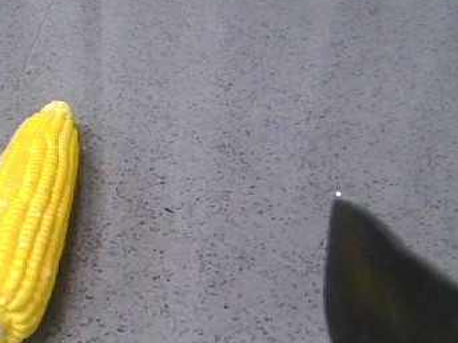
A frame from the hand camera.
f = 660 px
**you're the gripper. is the corn less than 49 cm from your fingertips? (yes/no)**
Yes

